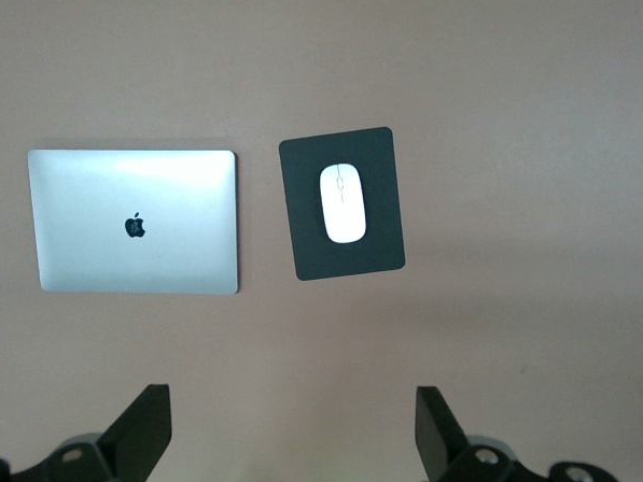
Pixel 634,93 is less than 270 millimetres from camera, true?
No
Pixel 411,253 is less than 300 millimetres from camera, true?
No
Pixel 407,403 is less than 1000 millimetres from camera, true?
Yes
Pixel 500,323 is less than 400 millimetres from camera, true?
No
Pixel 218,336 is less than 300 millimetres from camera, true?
No
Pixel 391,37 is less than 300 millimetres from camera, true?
No
